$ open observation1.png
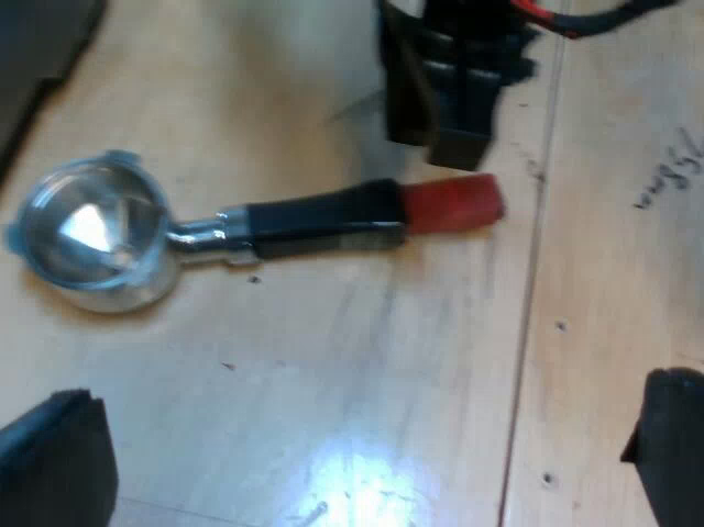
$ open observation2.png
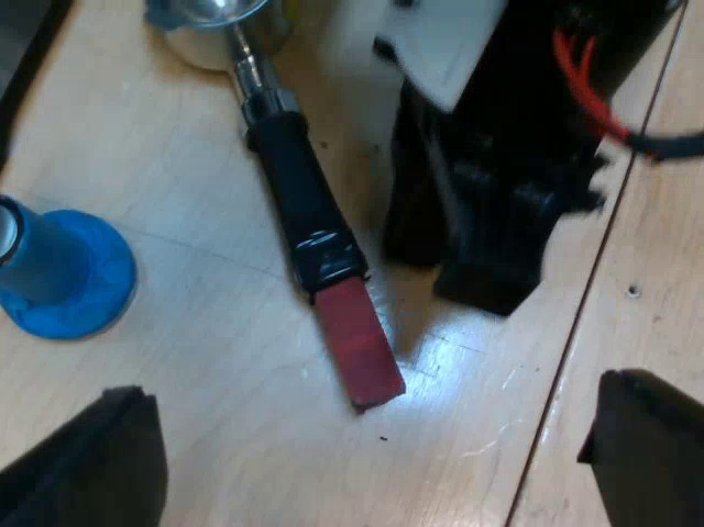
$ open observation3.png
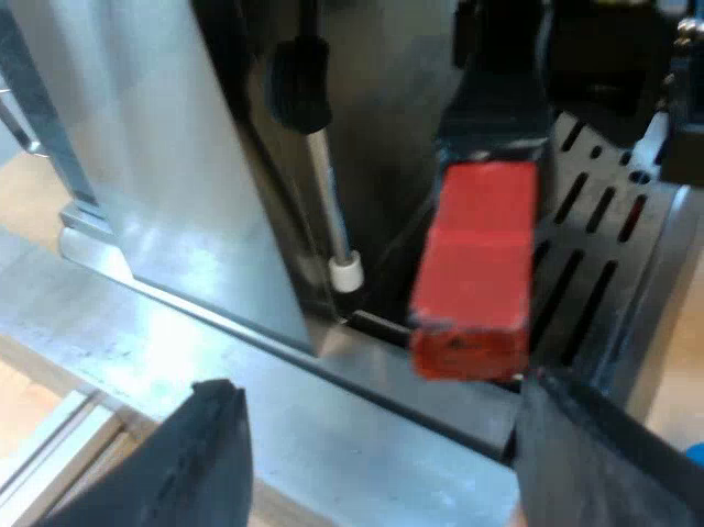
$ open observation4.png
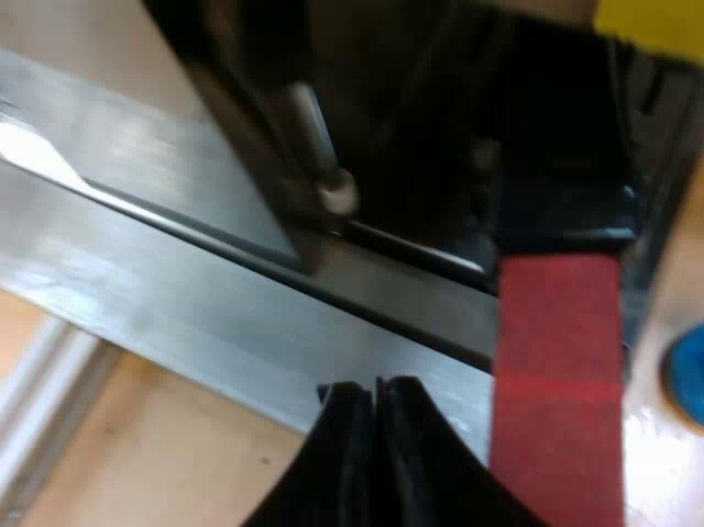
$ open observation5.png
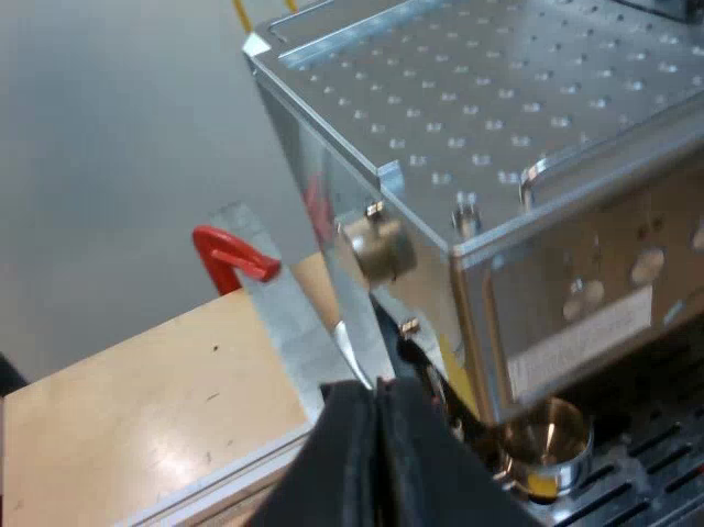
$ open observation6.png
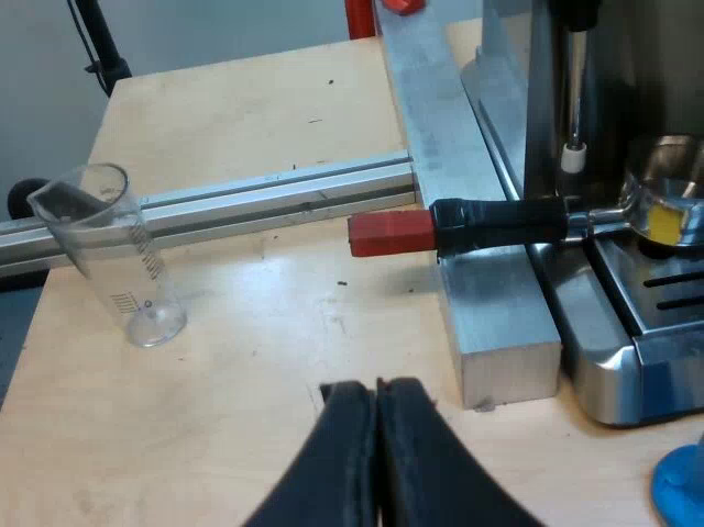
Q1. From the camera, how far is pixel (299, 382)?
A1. From where the picture was taken, pixel (299, 382) is about 40.1 cm away.

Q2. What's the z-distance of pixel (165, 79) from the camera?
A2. The distance between the lens and pixel (165, 79) is 69.4 cm.

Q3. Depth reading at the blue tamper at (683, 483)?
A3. The photo places the blue tamper at (683, 483) at a depth of 30.5 cm.

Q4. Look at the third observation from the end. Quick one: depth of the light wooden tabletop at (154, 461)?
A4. The estimated depth of the light wooden tabletop at (154, 461) from the camera is 30.9 cm.

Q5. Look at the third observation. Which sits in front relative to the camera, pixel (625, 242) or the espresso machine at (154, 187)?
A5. Of pixel (625, 242) and the espresso machine at (154, 187), the lower depth value goes to the espresso machine at (154, 187).

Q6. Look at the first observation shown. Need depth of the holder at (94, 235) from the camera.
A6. The range from the camera to the holder at (94, 235) is 29.5 cm.

